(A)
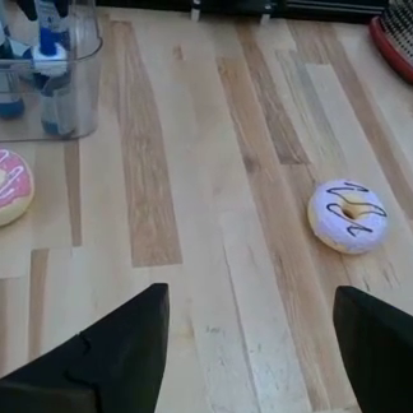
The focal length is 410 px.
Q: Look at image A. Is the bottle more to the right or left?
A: left
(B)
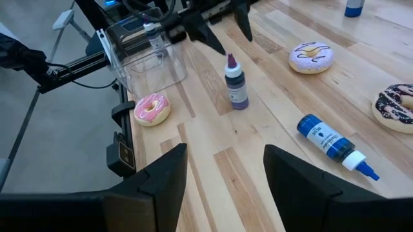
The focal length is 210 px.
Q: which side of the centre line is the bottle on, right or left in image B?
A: right
